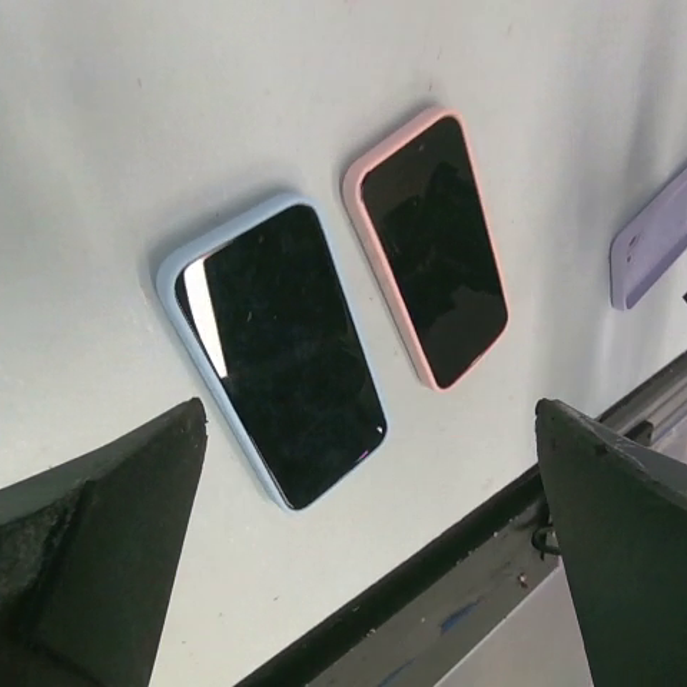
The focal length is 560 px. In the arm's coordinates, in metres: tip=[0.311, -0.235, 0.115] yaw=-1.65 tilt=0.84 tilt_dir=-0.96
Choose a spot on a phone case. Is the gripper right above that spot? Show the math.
Phone case: at (401, 136)
Going straight down, the gripper lands at: (205, 322)
Gap right in the image ≈ 0.102 m
Gap up in the image ≈ 0.065 m
Image right, in the arm's axes = (cos(yaw), sin(yaw)) = (cos(-1.65), sin(-1.65)) = (-0.079, -0.997)
Image up, in the arm's axes = (-sin(yaw), cos(yaw)) = (0.997, -0.079)
Move = gap right × image right + gap up × image up = 0.102 × (-0.079, -0.997) + 0.065 × (0.997, -0.079) = (0.057, -0.107) m
Target = tip + move = (0.311, -0.235) + (0.057, -0.107) = (0.368, -0.342) m
Distance to move = √(0.057² + (-0.107)²) = 0.121 m
Lined up (within 0.02 m)? 0.121 ≥ 0.02, so no
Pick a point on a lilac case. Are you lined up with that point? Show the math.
Lilac case: at (667, 225)
Going straight down, the gripper lands at: (205, 322)
Gap right in the image ≈ 0.434 m
Gap up in the image ≈ -0.015 m (measured in the arm's xy plane; from this camera angle, the point appears above the landing spot)
Image right, in the arm's axes = (cos(yaw), sin(yaw)) = (cos(-1.65), sin(-1.65)) = (-0.079, -0.997)
Image up, in the arm's axes = (-sin(yaw), cos(yaw)) = (0.997, -0.079)
Move = gap right × image right + gap up × image up = 0.434 × (-0.079, -0.997) + (-0.015) × (0.997, -0.079) = (-0.049, -0.432) m
Target = tip + move = (0.311, -0.235) + (-0.049, -0.432) = (0.262, -0.667) m
Distance to move = √((-0.049)² + (-0.432)²) = 0.435 m
Lined up (within 0.02 m)? 0.435 ≥ 0.02, so no
